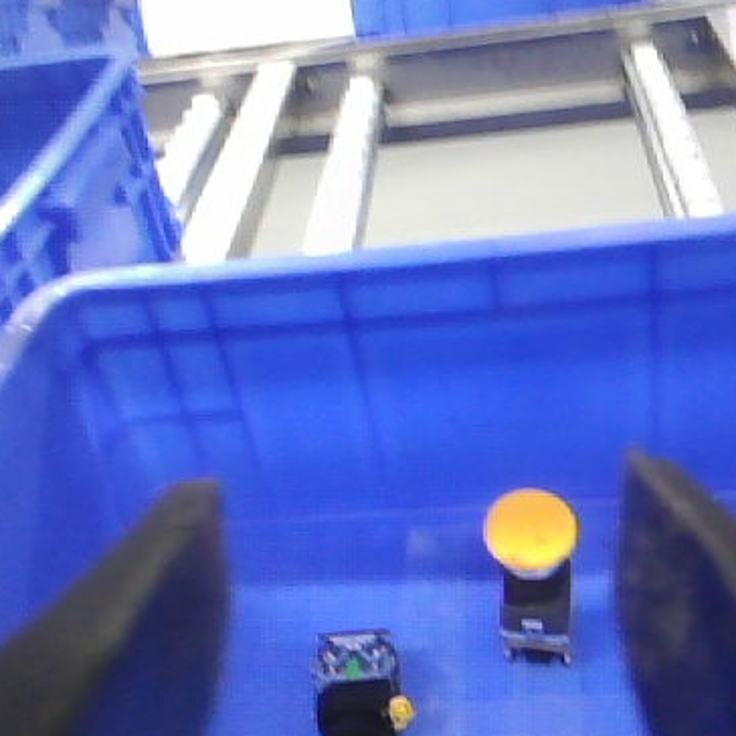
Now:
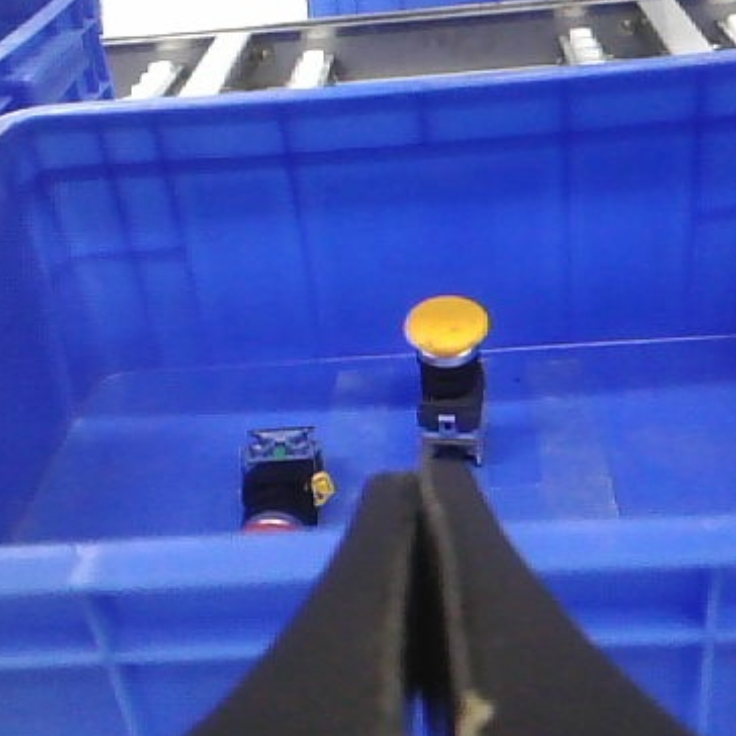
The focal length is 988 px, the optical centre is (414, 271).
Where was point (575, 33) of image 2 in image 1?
[639, 51]
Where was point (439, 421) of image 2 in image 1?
[524, 626]
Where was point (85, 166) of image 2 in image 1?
[134, 335]
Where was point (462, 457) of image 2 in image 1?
[550, 658]
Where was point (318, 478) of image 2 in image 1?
[396, 703]
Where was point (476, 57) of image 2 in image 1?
[532, 82]
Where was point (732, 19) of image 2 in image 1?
out of view
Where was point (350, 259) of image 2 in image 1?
[418, 418]
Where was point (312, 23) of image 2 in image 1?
[359, 48]
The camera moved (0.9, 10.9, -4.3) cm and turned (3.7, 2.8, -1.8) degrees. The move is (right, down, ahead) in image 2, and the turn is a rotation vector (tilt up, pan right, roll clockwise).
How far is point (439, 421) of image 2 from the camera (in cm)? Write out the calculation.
Same point in image 1: (524, 626)
Lens distortion: small
Without the rotation = (524, 626) rotated by (-3.7, -2.8, 1.8) degrees = (465, 701)
Parallax in y = 701 - 421 = 280 px
Pixels from centre = 701 - 271 = 430 px
Depth = (focal length × move down - pixels from centre × move ahead) / parallax = (988 × 10.9 - 430 × (-4.3)) / 280 = (10769.2 - (-1849)) / 280 = 12618.2 / 280 = 45.1 cm
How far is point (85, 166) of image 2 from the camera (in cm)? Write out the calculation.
Same point in image 1: (134, 335)
Lens distortion: small
Without the rotation = (134, 335) rotated by (-3.7, -2.8, 1.8) degrees = (76, 391)
Parallax in y = 391 - 166 = 225 px
Pixels from centre = 391 - 271 = 120 px
Depth = (focal length × move down - pixels from centre × move ahead) / parallax = (988 × 10.9 - 120 × (-4.3)) / 225 = (10769.2 - (-516)) / 225 = 11285.2 / 225 = 50.2 cm
